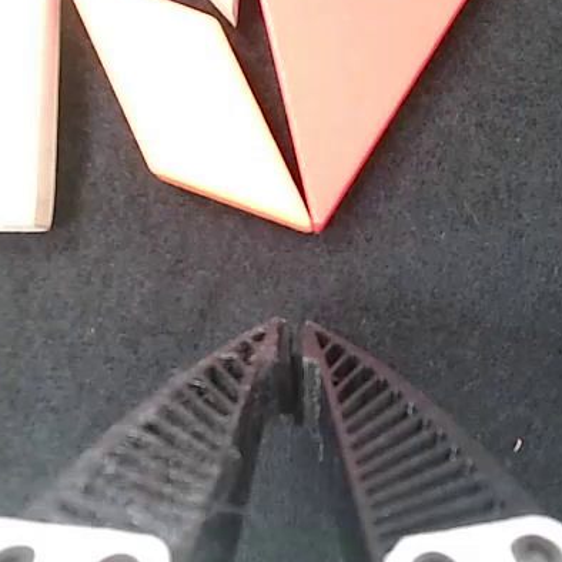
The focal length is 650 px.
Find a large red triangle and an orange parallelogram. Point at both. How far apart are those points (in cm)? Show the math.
Large red triangle: pixel (365, 26), depth ≈ 13.2 cm
Orange parallelogram: pixel (186, 110), depth ≈ 12.7 cm
Difference across the image ≈ 4.0 cm
Depth difference = 13.2 − 12.7 = 0.5 cm
Total distance = √(difference across the image² + depth difference²) = √(4.0² + 0.5²) = 4.0 cm
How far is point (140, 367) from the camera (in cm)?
14.3
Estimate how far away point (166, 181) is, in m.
0.132
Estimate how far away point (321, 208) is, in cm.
12.7
